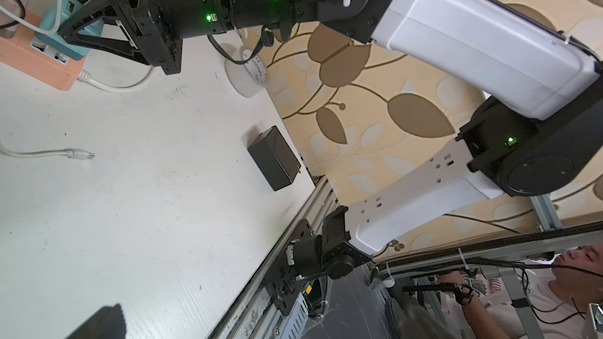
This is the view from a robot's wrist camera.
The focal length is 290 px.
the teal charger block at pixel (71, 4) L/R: Left.
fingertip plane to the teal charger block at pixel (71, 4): 254mm.
